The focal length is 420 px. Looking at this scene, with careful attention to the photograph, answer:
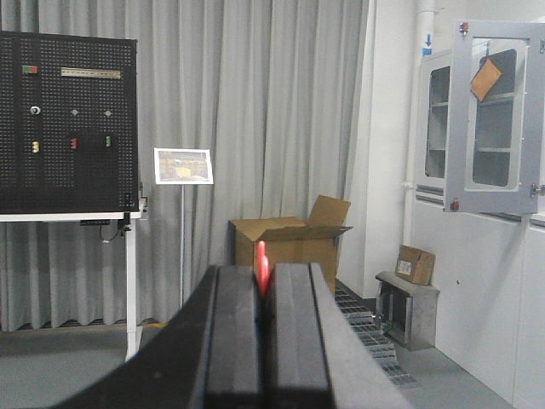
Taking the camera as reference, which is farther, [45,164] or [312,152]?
[312,152]

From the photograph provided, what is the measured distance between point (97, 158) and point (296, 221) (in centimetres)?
143.1

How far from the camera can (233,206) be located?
2.868 m

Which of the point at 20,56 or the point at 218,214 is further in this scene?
the point at 218,214

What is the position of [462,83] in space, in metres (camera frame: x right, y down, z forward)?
(0.845, -0.437, 1.790)

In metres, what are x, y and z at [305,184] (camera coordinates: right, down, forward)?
(0.296, -0.014, 2.919)

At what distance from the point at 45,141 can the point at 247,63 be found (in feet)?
4.493

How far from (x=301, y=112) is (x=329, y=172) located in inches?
17.89

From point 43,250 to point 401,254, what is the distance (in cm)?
219.6

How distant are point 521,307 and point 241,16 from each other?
2.243m

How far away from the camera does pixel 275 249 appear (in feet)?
7.467

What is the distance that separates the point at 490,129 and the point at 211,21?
174.1cm

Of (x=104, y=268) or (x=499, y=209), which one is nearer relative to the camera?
(x=499, y=209)

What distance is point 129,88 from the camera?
1.923m

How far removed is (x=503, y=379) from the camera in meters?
2.037

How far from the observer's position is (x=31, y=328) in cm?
254.3

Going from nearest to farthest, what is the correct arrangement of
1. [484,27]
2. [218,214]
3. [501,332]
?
[484,27]
[501,332]
[218,214]

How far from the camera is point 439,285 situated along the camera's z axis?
2.507 meters

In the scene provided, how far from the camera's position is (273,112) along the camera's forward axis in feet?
9.287

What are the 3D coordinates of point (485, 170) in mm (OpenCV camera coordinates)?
(973, -69, 1851)

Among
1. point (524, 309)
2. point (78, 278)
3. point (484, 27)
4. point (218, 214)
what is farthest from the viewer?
point (218, 214)

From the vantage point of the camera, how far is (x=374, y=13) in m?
2.838

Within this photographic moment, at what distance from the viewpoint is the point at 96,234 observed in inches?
101.73
